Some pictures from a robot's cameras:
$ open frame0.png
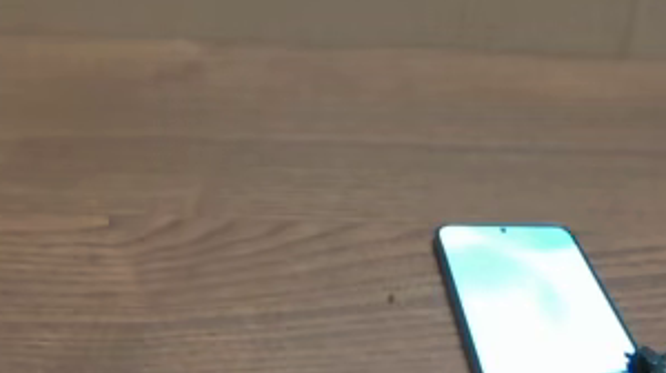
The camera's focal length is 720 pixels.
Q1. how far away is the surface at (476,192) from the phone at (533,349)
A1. 13.3 cm

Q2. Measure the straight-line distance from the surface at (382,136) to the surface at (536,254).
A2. 14.5 cm

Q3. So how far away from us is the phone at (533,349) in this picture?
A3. 33.0 cm

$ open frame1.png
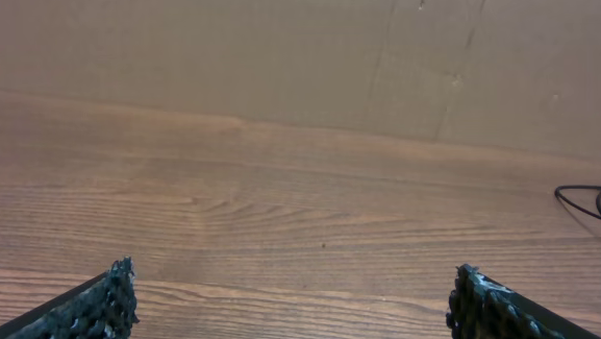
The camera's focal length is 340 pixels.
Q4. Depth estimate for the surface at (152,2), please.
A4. 51.9 cm

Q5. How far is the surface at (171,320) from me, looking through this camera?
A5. 26.0 cm

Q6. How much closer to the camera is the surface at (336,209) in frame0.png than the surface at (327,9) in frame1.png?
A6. 11.8 cm

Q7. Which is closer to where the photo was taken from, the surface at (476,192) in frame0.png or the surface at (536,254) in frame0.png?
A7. The surface at (536,254) in frame0.png

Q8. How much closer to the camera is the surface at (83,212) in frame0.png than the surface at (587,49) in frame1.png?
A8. 18.5 cm

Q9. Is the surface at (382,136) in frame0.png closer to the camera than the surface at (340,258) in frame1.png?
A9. Nope

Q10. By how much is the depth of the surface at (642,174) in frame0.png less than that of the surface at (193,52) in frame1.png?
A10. 8.2 cm

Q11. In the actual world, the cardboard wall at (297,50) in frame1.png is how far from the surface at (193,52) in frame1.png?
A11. 17.3 cm

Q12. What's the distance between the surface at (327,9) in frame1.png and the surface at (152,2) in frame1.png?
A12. 27.4 cm

